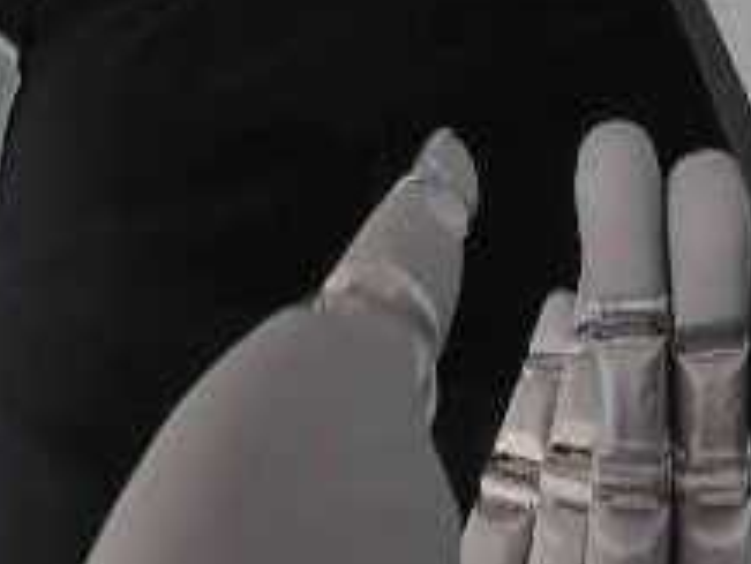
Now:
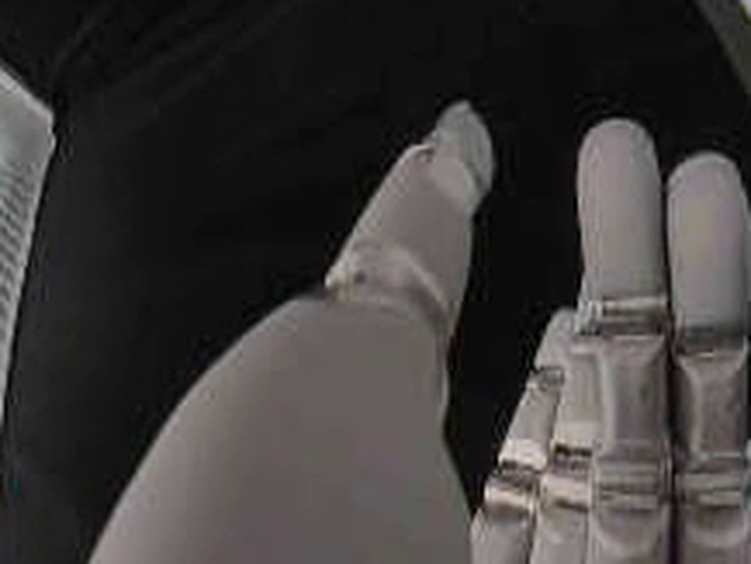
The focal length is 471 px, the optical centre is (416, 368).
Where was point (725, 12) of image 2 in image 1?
out of view
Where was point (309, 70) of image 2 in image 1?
[281, 12]
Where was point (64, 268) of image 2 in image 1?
[30, 208]
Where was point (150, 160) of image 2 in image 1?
[118, 98]
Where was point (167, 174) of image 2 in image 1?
[136, 113]
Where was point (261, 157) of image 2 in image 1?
[230, 97]
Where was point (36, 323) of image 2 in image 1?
[2, 264]
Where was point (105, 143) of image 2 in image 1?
[72, 81]
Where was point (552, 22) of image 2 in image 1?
out of view
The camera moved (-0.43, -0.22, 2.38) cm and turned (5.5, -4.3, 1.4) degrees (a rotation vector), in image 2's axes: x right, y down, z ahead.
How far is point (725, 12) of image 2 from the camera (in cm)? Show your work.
Match in image 1: out of view, so can't triangulate
Depth by eye ≈ 23.0 cm
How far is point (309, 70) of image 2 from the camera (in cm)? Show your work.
Match in image 1: (281, 12)
Lens distortion: too large to triangulate
Depth by eye ≈ 94.9 cm
